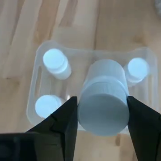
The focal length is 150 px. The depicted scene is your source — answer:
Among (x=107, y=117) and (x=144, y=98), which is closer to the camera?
(x=107, y=117)

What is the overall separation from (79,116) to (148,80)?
0.253m

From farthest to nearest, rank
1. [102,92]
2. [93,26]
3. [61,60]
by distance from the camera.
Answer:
1. [93,26]
2. [61,60]
3. [102,92]

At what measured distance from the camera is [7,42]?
13.47 inches

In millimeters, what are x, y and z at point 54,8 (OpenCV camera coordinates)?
(-62, -176, 358)

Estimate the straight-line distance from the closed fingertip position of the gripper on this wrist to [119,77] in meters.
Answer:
0.026

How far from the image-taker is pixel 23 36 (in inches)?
13.52

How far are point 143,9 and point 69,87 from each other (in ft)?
0.851

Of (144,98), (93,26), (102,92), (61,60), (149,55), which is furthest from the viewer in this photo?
(93,26)

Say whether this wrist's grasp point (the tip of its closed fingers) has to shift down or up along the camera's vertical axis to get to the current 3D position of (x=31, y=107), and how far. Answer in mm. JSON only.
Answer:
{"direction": "down", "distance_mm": 37}

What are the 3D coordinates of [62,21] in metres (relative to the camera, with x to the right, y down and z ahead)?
(-0.042, -0.139, 0.348)

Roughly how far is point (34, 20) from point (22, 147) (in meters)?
0.367

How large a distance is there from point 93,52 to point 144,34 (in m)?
0.129

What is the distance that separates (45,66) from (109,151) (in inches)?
7.77

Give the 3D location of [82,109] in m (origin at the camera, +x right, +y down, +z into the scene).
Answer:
(0.001, 0.019, 0.096)

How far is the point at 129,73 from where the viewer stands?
0.235 m

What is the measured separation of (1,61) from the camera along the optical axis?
13.08 inches

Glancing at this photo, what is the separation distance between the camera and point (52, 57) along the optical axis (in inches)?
9.70

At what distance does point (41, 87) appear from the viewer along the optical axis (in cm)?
31.3

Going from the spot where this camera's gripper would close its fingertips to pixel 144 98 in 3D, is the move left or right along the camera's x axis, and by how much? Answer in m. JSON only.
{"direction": "right", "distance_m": 0.115}

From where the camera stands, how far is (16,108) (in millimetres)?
306

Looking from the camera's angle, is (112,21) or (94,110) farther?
(112,21)

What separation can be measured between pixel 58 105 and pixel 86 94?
13.9 cm

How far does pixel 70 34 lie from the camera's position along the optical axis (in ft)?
1.110

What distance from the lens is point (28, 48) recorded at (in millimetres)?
336

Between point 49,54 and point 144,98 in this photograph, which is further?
point 144,98

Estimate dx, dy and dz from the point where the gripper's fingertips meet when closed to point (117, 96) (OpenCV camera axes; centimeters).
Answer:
(0.5, -0.9, -1.7)
